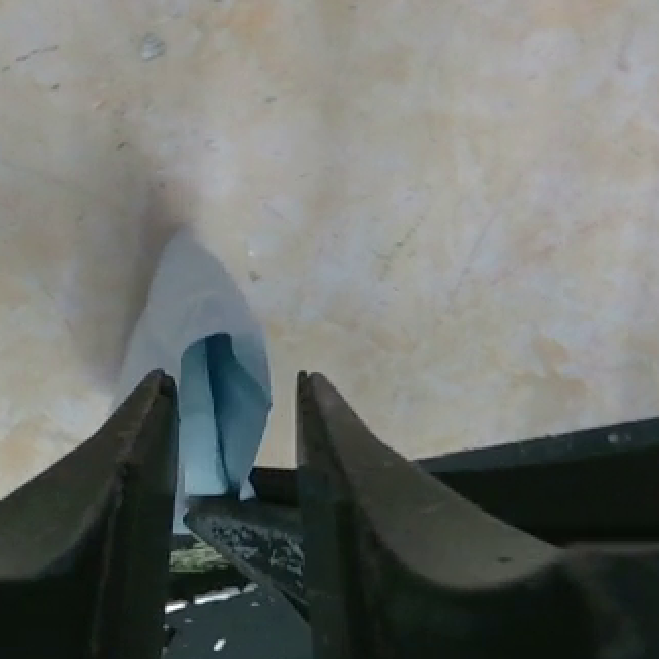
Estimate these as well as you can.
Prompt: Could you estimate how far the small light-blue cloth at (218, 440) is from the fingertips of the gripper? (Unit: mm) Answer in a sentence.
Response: The small light-blue cloth at (218, 440) lies roughly 26 mm from the fingertips.

